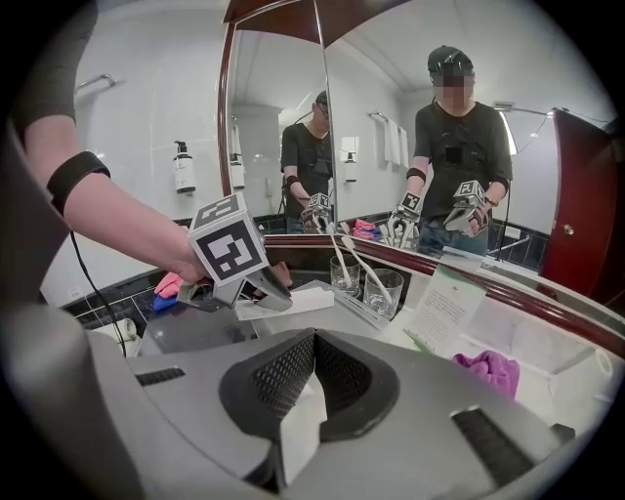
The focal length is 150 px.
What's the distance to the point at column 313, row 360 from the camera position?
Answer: 9.5 cm.
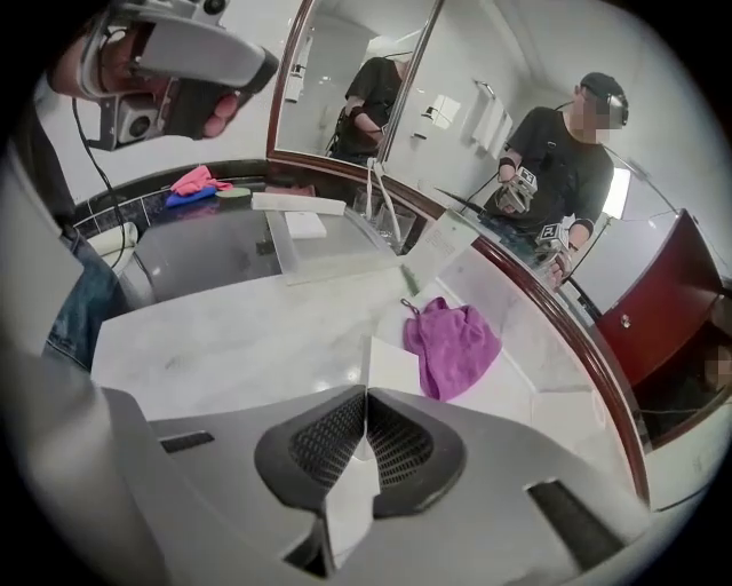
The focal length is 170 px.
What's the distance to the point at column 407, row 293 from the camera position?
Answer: 30.0 cm.
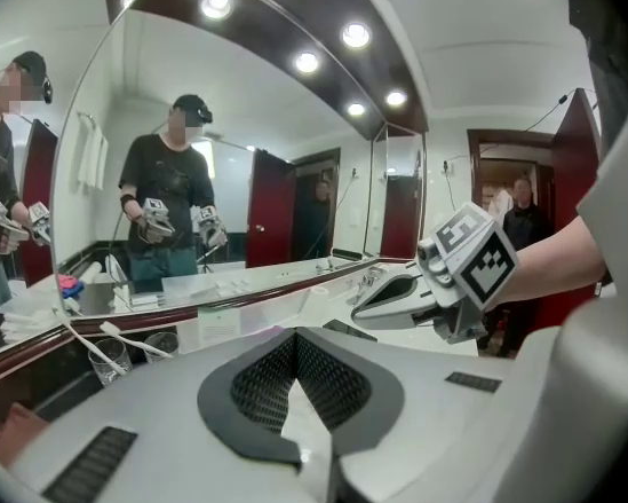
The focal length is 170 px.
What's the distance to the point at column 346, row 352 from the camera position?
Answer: 7.5 cm.
